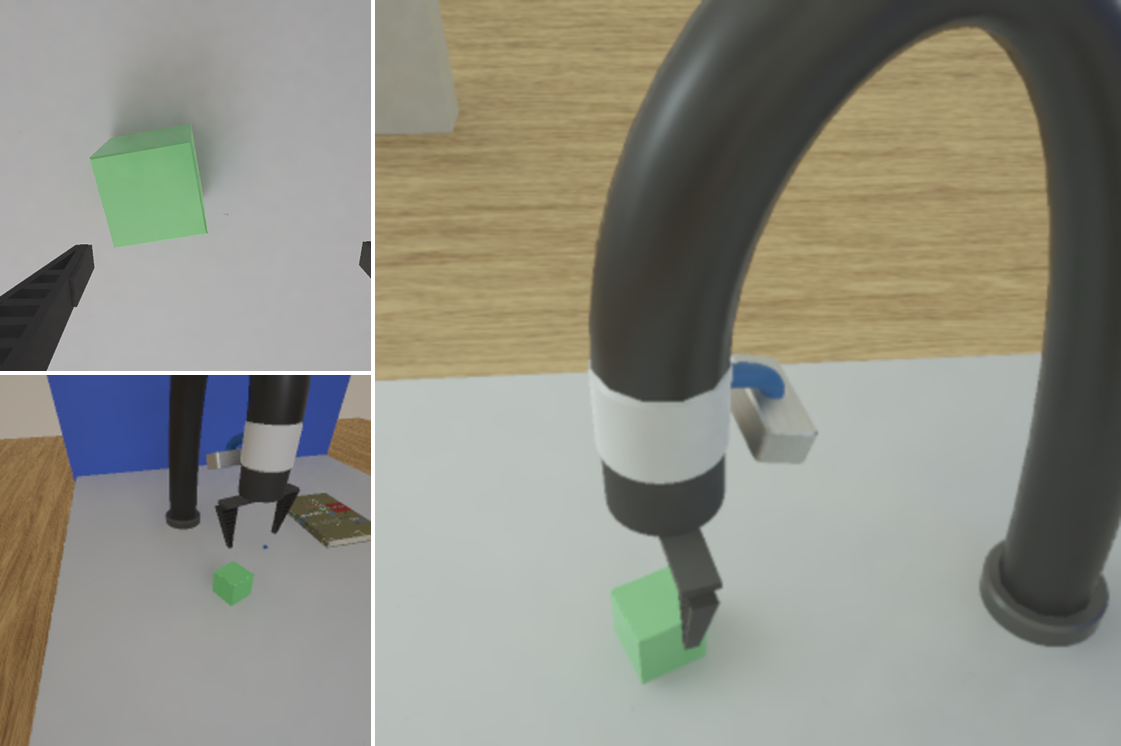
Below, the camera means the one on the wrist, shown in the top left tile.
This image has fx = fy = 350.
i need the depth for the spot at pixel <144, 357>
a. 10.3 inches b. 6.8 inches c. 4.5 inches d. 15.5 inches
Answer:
a.
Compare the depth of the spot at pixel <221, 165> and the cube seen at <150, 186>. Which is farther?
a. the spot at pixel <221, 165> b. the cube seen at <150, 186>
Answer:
a.
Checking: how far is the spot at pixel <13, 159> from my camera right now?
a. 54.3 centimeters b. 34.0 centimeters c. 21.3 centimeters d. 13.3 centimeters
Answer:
c.
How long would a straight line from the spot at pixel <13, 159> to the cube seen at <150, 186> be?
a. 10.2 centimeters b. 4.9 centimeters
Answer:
a.
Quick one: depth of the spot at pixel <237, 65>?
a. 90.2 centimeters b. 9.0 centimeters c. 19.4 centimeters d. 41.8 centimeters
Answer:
c.
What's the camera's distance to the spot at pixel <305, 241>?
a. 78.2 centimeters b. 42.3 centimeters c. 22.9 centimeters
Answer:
c.
